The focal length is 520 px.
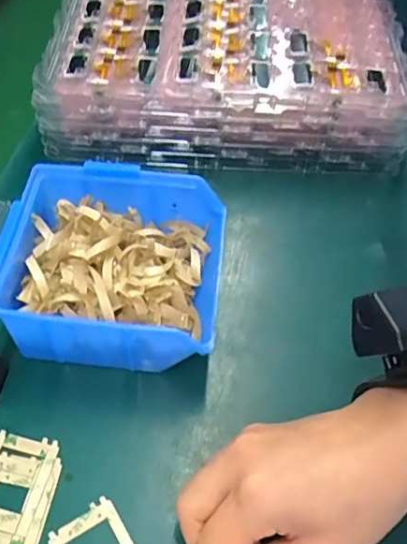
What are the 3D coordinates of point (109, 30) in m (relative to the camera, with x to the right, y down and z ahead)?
(-0.084, -0.209, 0.474)

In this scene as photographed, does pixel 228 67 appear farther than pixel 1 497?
Yes

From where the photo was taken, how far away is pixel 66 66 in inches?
17.15

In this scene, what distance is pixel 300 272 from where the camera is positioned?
39.5 centimetres

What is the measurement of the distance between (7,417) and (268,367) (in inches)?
6.61

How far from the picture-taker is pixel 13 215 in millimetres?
326

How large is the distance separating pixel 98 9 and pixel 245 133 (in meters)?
0.184

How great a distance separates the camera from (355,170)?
1.511ft

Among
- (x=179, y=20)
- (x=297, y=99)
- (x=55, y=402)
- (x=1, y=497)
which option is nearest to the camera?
(x=1, y=497)

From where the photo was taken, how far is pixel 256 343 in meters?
0.350

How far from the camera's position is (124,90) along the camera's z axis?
1.375 feet

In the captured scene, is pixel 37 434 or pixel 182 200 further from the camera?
pixel 182 200

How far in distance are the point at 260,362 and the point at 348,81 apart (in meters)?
0.251

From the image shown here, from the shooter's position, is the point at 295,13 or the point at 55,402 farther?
the point at 295,13

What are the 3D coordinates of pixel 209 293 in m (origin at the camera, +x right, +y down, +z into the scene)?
(0.003, 0.014, 0.330)

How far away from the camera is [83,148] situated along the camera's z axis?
1.446ft

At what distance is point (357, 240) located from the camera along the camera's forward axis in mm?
419

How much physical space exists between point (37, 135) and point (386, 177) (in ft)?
0.960

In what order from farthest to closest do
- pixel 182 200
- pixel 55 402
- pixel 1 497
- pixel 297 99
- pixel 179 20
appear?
pixel 179 20, pixel 297 99, pixel 182 200, pixel 55 402, pixel 1 497

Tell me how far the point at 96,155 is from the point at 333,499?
0.335 meters

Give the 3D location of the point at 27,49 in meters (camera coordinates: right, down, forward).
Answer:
(-0.274, -0.342, 0.828)

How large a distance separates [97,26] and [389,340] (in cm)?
37.9

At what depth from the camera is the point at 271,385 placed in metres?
0.334
